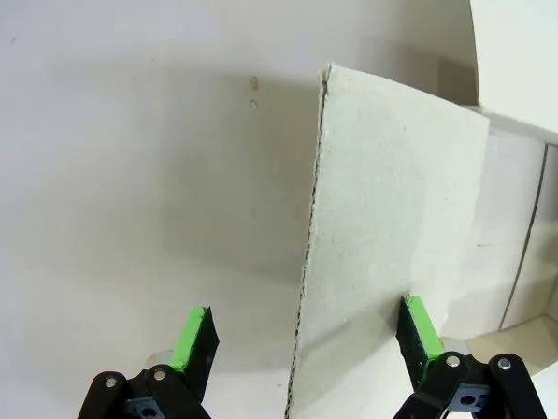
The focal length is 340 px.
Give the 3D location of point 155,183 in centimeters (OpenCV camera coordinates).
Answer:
(-8.7, -1.8, 22.9)

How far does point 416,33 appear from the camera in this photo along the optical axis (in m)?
0.236

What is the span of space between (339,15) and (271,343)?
0.277m

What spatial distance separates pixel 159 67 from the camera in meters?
0.207

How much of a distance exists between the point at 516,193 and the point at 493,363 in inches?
11.57

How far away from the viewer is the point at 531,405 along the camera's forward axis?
6.6 cm

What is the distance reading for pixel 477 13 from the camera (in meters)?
0.153

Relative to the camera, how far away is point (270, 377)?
30.0cm

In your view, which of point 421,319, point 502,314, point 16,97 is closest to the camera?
point 421,319

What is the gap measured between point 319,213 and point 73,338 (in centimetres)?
26.0

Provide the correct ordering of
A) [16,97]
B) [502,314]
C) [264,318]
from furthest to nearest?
1. [502,314]
2. [264,318]
3. [16,97]

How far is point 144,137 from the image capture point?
0.218 metres

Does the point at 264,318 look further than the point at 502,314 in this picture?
No

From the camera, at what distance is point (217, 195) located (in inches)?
9.47

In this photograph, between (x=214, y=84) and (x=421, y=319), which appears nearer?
(x=421, y=319)

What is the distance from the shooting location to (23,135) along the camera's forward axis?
0.641ft

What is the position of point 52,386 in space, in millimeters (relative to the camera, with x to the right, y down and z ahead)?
(-230, 180, 257)

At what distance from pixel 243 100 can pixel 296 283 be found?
15.0cm

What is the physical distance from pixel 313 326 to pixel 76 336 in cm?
23.5

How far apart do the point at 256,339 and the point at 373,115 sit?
22.9cm

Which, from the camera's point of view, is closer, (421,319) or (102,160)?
(421,319)

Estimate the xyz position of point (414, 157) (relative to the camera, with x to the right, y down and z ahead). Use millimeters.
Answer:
(54, -21, 128)

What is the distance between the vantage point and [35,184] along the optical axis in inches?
8.17
